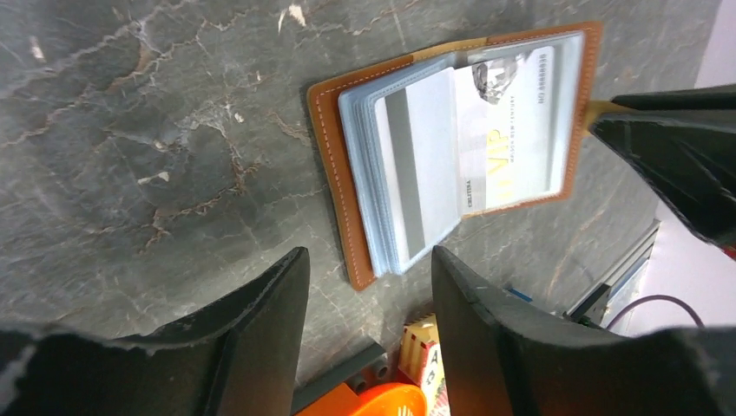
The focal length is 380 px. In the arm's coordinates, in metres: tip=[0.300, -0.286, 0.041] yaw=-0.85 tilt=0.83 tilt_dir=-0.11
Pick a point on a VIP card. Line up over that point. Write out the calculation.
VIP card: pixel (512, 131)
Spot straight below the gripper: (326, 231)
Offset right in the image ~ 0.101 m
Offset up in the image ~ 0.039 m
Image right, in the arm's axes = (cos(yaw), sin(yaw)) = (cos(-0.85), sin(-0.85)) = (0.660, -0.751)
Image up, in the arm's axes = (-sin(yaw), cos(yaw)) = (0.751, 0.660)
Move = offset right * image right + offset up * image up = 0.101 * (0.660, -0.751) + 0.039 * (0.751, 0.660) = (0.096, -0.050) m
Target = tip + move = (0.300, -0.286) + (0.096, -0.050) = (0.396, -0.336) m
Distance to move = sqrt(0.096**2 + (-0.050)**2) = 0.108 m
Lined up to begin with (within 0.02 m)? 0.108 >= 0.02, so no
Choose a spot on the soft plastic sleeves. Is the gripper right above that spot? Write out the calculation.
Soft plastic sleeves: pixel (368, 173)
Spot straight below the gripper: (326, 231)
Offset right in the image ~ 0.015 m
Offset up in the image ~ 0.027 m
Image right, in the arm's axes = (cos(yaw), sin(yaw)) = (cos(-0.85), sin(-0.85)) = (0.660, -0.751)
Image up, in the arm's axes = (-sin(yaw), cos(yaw)) = (0.751, 0.660)
Move = offset right * image right + offset up * image up = 0.015 * (0.660, -0.751) + 0.027 * (0.751, 0.660) = (0.030, 0.007) m
Target = tip + move = (0.300, -0.286) + (0.030, 0.007) = (0.330, -0.279) m
Distance to move = sqrt(0.030**2 + 0.007**2) = 0.031 m
Lined up (within 0.02 m)? 0.031 >= 0.02, so no
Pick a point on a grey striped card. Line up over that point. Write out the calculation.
Grey striped card: pixel (417, 165)
Spot straight below the gripper: (326, 231)
Offset right in the image ~ 0.041 m
Offset up in the image ~ 0.028 m
Image right, in the arm's axes = (cos(yaw), sin(yaw)) = (cos(-0.85), sin(-0.85)) = (0.660, -0.751)
Image up, in the arm's axes = (-sin(yaw), cos(yaw)) = (0.751, 0.660)
Move = offset right * image right + offset up * image up = 0.041 * (0.660, -0.751) + 0.028 * (0.751, 0.660) = (0.048, -0.012) m
Target = tip + move = (0.300, -0.286) + (0.048, -0.012) = (0.348, -0.298) m
Distance to move = sqrt(0.048**2 + (-0.012)**2) = 0.049 m
Lined up to begin with (within 0.02 m)? 0.049 >= 0.02, so no
